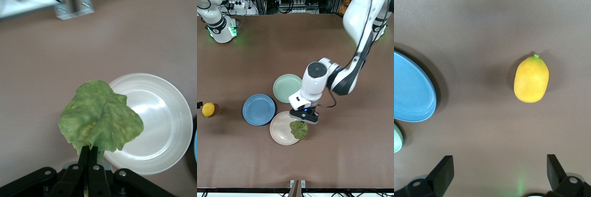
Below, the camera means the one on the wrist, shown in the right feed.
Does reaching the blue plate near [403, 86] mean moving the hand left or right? left
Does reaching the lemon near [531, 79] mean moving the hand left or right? right
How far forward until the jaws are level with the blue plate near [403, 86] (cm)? 22.0 cm
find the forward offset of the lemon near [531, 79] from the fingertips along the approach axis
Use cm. 10.7 cm
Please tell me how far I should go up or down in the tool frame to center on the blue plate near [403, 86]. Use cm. 6.5 cm up
